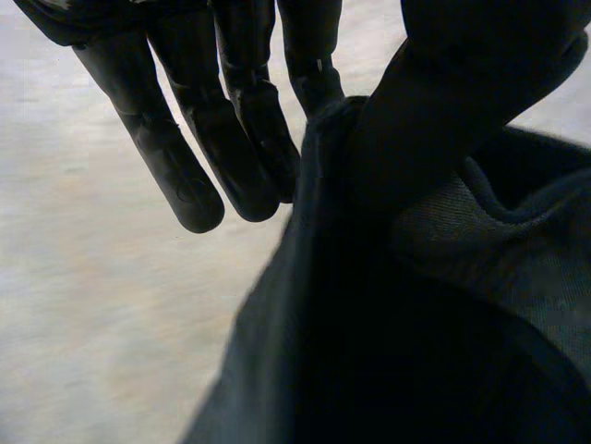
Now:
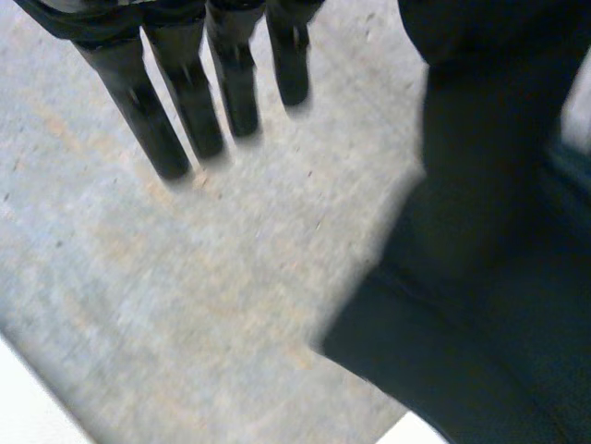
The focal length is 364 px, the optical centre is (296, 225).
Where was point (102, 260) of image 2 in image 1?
[124, 399]
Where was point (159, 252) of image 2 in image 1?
[177, 392]
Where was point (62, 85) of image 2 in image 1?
[104, 234]
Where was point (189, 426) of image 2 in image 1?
out of view
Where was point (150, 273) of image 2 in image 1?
[167, 413]
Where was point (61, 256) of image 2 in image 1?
[86, 394]
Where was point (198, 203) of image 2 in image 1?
[215, 344]
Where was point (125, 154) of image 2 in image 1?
[152, 297]
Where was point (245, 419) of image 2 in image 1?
out of view
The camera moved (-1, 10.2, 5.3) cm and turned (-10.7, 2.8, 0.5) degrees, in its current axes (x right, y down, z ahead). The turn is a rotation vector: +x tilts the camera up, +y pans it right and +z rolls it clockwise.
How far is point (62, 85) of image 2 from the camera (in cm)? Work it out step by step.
In image 1: (104, 234)
Lens distortion: small
With the camera's turn undone = (104, 234) rotated by (10.7, -2.8, -0.5) degrees = (78, 167)
Disparity in y = 167 - 85 = 82 px
Pixels from centre = 167 - 225 = -58 px
Depth = (focal length * move down - pixels from centre * move ahead) / disparity = (364 * 10.2 - (-58) * 5.3) / 82 = (3712.8 - (-307.4)) / 82 = 4020.2 / 82 = 49.0 cm
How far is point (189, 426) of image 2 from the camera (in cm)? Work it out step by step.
In image 1: out of view, so can't triangulate
Depth by eye ~ 46.2 cm
